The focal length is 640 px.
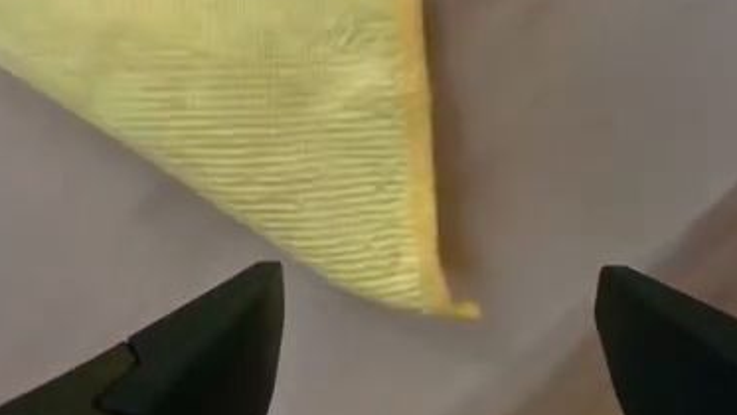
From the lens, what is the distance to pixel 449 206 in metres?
0.144

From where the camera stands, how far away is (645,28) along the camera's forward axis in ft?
0.408

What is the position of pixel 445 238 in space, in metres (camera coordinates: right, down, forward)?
(0.018, 0.007, 0.146)

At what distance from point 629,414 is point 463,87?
7.2 centimetres

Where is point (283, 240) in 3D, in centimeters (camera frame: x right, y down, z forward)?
(-1.9, 0.7, 14.4)

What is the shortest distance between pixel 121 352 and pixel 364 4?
0.085m

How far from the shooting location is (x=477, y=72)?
13.4cm

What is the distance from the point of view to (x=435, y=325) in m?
0.153

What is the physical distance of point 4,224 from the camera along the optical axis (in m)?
0.169

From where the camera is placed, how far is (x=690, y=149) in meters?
0.129

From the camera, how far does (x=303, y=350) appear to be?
163 mm

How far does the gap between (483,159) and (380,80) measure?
2.8 centimetres

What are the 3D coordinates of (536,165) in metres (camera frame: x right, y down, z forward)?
(0.036, -0.009, 0.137)

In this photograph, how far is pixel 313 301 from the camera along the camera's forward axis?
158 millimetres

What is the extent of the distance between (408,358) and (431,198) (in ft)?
0.143

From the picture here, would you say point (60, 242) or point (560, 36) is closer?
point (560, 36)

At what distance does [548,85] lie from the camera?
131 millimetres

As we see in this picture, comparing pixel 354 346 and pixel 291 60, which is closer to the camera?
pixel 291 60

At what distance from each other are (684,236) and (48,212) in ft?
0.501
